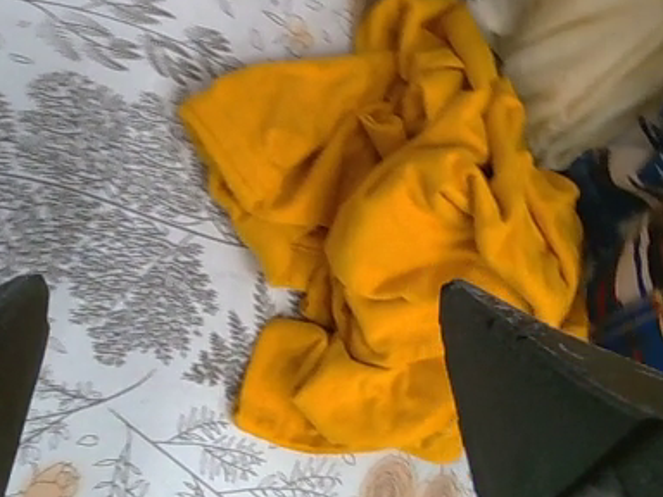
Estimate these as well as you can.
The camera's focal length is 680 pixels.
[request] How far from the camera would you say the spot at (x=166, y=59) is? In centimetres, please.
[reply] 24.8
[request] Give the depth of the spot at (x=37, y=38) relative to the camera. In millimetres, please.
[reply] 215
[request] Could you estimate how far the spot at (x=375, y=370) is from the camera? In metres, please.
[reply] 0.281
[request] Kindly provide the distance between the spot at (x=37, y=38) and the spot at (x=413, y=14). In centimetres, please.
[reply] 16.3
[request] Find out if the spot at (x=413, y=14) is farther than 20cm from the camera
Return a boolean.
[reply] True
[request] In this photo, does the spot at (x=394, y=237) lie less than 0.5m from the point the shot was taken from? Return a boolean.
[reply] True
